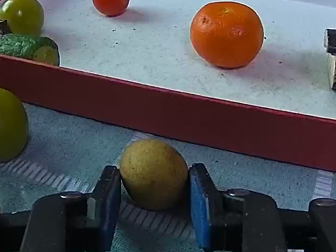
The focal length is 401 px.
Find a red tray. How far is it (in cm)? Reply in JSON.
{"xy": [292, 152], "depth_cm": 16.9}
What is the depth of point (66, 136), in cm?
19.9
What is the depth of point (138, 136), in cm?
19.7
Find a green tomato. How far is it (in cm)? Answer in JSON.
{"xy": [20, 15], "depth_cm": 26.3}
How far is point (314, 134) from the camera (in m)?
0.157
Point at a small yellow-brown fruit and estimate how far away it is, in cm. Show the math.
Location: (154, 172)
Endpoints: (144, 138), (166, 209)
Apparent span = √((166 − 144)² + (209 − 138)²) = 74 px
Physical span ≈ 2.7 cm
Depth = focal length × physical span ÷ apparent span = 401 × 2.7 ÷ 74 = 14.6 cm
